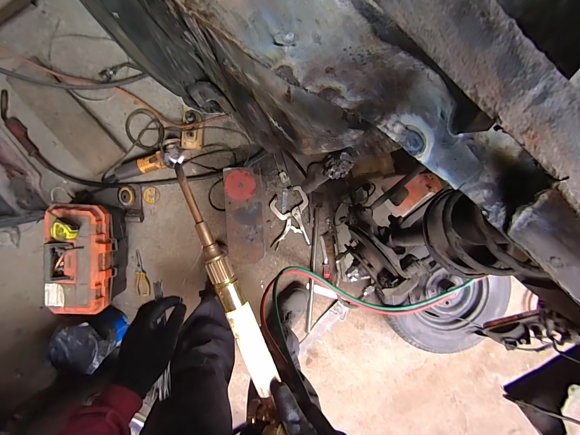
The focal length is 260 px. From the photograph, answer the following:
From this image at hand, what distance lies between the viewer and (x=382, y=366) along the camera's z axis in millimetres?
1276

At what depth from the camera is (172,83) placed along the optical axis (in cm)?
43.3

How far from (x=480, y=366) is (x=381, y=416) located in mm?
565

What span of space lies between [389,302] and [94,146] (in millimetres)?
1357

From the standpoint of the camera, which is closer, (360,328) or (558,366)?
(558,366)

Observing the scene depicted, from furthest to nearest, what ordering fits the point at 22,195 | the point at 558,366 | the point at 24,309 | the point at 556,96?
the point at 24,309
the point at 22,195
the point at 558,366
the point at 556,96

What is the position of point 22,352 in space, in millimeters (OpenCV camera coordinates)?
(-1176, 593, 1159)

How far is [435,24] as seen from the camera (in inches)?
4.85

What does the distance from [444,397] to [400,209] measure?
3.287 feet

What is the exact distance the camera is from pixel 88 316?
0.992 metres

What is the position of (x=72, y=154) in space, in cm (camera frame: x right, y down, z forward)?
(-87.9, -25.3, 106.6)

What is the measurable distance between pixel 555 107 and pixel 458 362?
1600 mm

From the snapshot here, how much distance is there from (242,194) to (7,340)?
1.269 metres

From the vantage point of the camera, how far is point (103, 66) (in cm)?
108.2

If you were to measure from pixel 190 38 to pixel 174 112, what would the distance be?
84.6 centimetres

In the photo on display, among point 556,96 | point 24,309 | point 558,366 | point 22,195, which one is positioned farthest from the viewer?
point 24,309

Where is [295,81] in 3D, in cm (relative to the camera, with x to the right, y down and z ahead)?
(0.4, -11.2, 21.7)

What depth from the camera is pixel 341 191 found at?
41.42 inches

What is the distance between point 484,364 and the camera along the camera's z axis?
1.341 m

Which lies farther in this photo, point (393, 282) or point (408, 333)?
point (408, 333)

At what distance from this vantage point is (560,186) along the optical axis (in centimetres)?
12.3

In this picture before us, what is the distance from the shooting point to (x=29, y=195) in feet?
3.382
